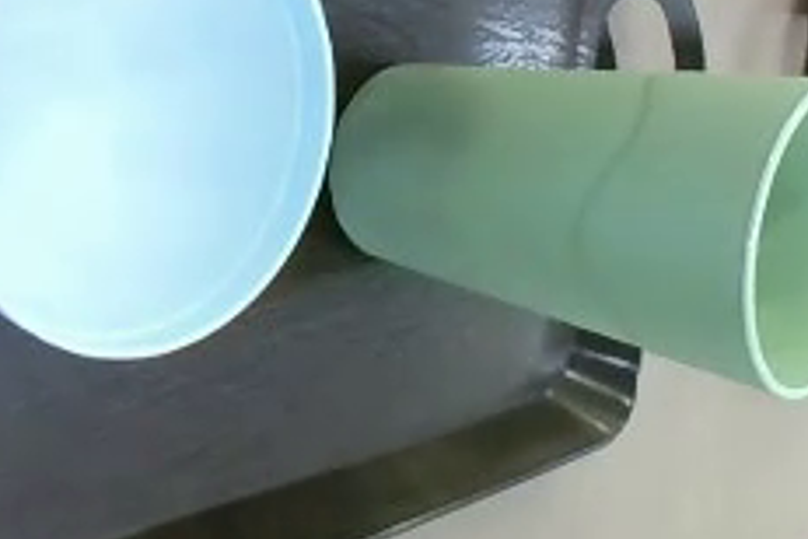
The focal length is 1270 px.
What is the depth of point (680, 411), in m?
0.636
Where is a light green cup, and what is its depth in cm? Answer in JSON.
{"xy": [694, 218], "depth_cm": 31.5}
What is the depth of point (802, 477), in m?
0.762
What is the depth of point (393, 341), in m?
0.467
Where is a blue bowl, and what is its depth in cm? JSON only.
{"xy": [127, 61], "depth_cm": 31.0}
